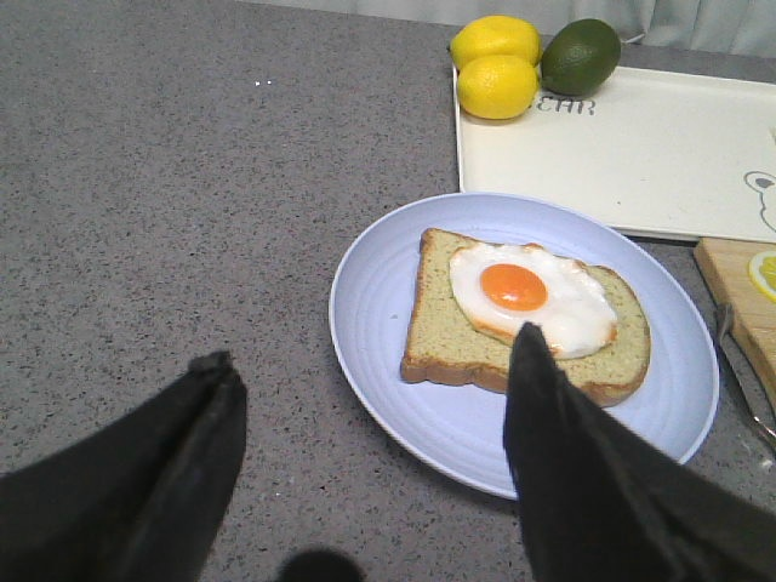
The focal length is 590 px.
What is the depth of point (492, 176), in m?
0.494
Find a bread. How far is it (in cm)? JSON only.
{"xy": [445, 352], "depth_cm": 33.1}
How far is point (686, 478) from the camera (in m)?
0.075
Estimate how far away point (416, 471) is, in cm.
30.7
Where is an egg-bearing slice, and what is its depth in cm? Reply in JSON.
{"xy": [507, 285], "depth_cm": 35.5}
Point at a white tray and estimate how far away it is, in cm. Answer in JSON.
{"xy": [667, 154], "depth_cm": 54.0}
